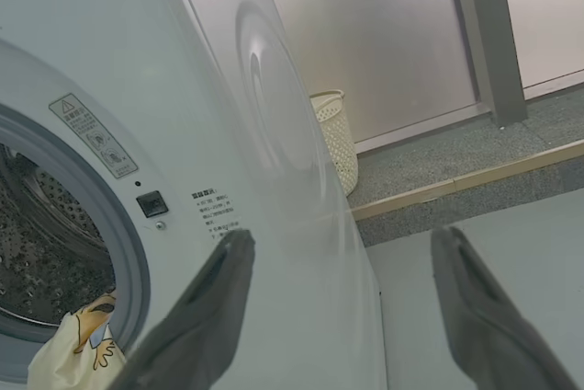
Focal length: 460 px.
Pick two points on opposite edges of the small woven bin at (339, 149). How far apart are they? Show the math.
Real size ≈ 27.1 cm
Edge pixels: (325, 92), (350, 192)
Apparent size = √((350 − 325)² + (192 − 92)²) = 103 px
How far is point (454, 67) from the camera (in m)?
1.383
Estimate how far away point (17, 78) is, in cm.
37.6
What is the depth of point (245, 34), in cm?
50.2
